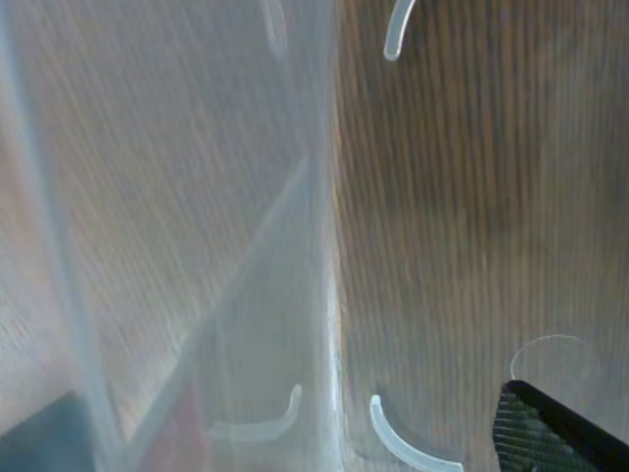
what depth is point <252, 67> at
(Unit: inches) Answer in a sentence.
Point <252, 67> sits about 4.1 inches away.
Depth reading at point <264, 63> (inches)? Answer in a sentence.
Its depth is about 4.1 inches.
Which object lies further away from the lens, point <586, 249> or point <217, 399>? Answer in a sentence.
It's point <217, 399>.
